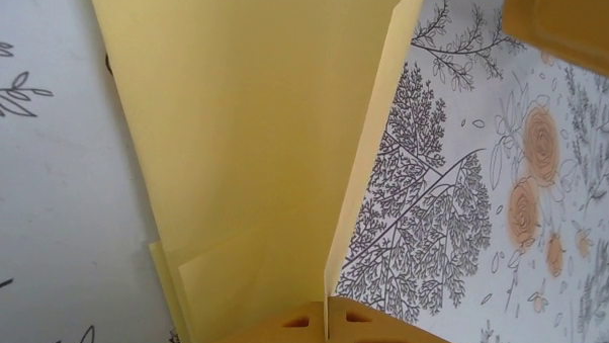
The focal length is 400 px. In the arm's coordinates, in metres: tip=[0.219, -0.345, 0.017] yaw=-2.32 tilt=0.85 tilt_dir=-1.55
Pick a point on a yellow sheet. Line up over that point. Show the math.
Yellow sheet: pixel (248, 37)
Where the gripper would land: (302, 312)
Gap right in the picture ≈ -0.019 m
Gap up in the picture ≈ 0.067 m
Picture right, in the arm's axes = (cos(yaw), sin(yaw)) = (cos(-2.32), sin(-2.32)) = (-0.681, -0.732)
Picture up, in the arm's axes = (-sin(yaw), cos(yaw)) = (0.732, -0.681)
Move = gap right · picture right + gap up · picture up = -0.019 · (-0.681, -0.732) + 0.067 · (0.732, -0.681) = (0.062, -0.032) m
New position = tip + move = (0.219, -0.345) + (0.062, -0.032) = (0.281, -0.377) m
Distance to move = √(0.062² + (-0.032)²) = 0.070 m
Already lined up (within 0.02 m)? 0.070 ≥ 0.02, so no
